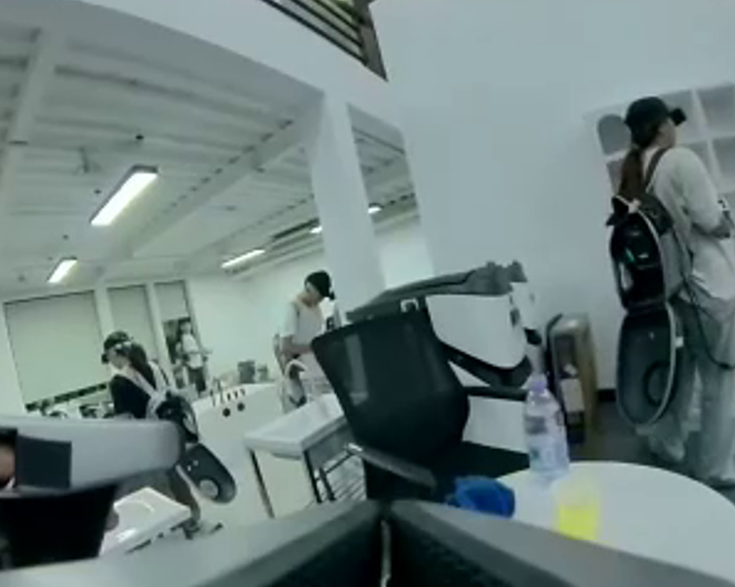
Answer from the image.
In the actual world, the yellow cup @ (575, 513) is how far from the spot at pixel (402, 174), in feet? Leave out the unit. 14.0
